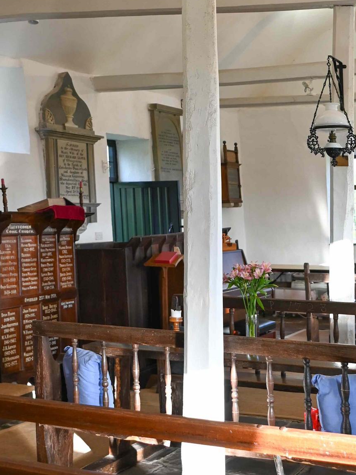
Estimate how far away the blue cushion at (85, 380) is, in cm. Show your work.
Opposite edges: (87, 349), (87, 405)
True size ≈ 30.4 cm
Size in pixels = 405 - 349 = 56 px
Focal length ≈ 830 px
Distance = focal length * true size / size in pixels = 830 * 30.4 / 56 = 450.6 cm
